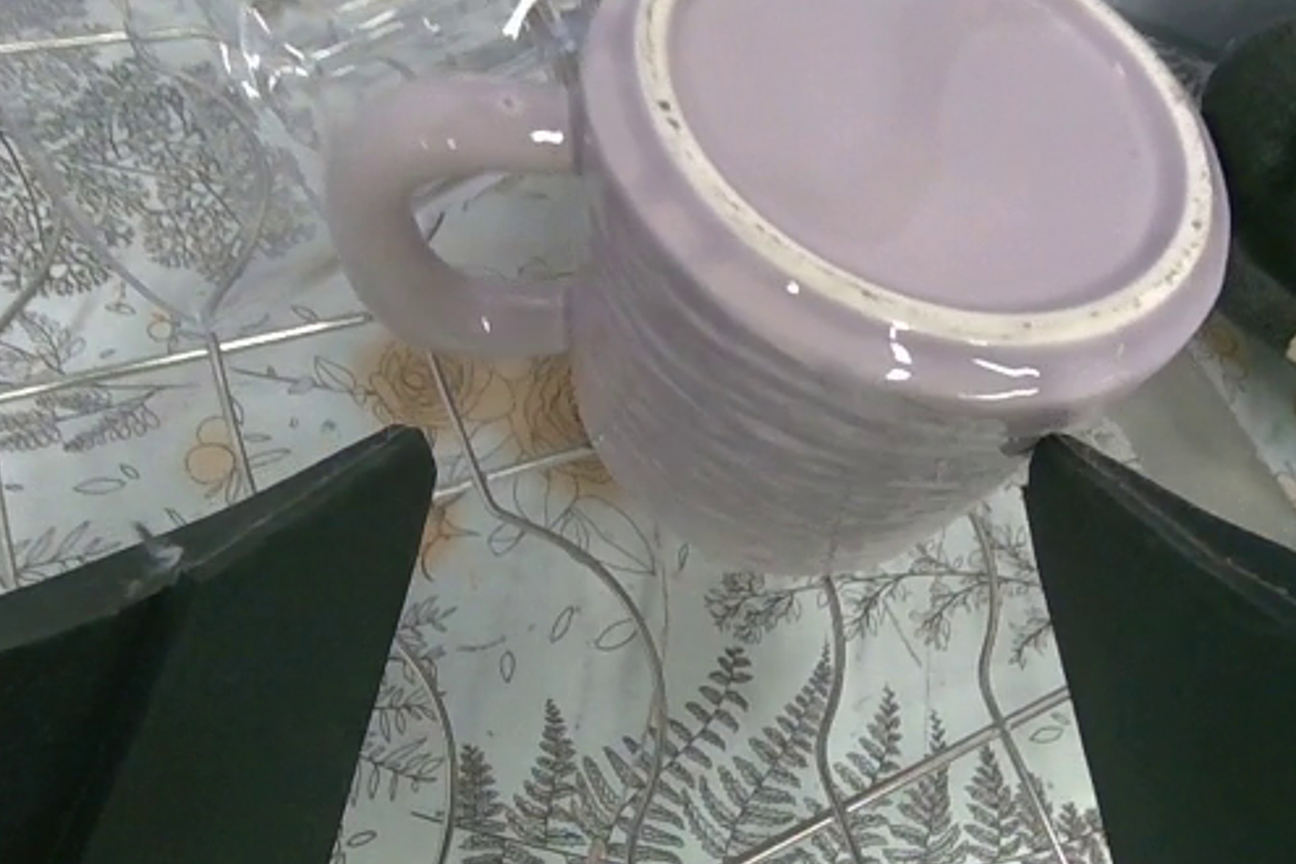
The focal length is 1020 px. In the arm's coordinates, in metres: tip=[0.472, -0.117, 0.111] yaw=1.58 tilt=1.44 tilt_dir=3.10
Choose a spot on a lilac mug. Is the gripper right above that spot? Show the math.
Lilac mug: pixel (907, 202)
Spot straight below the gripper: (715, 463)
Error right in the picture ≈ 0.017 m
Error up in the picture ≈ 0.026 m
Picture right, in the arm's axes = (cos(yaw), sin(yaw)) = (cos(1.58), sin(1.58)) = (-0.009, 1.000)
Picture up, in the arm's axes = (-sin(yaw), cos(yaw)) = (-1.000, -0.009)
Move = error right · picture right + error up · picture up = 0.017 · (-0.009, 1.000) + 0.026 · (-1.000, -0.009) = (-0.026, 0.017) m
New position = tip + move = (0.472, -0.117) + (-0.026, 0.017) = (0.446, -0.100) m
Distance to move = √((-0.026)² + 0.017²) = 0.031 m
Lined up (within 0.02 m)? 0.031 ≥ 0.02, so no
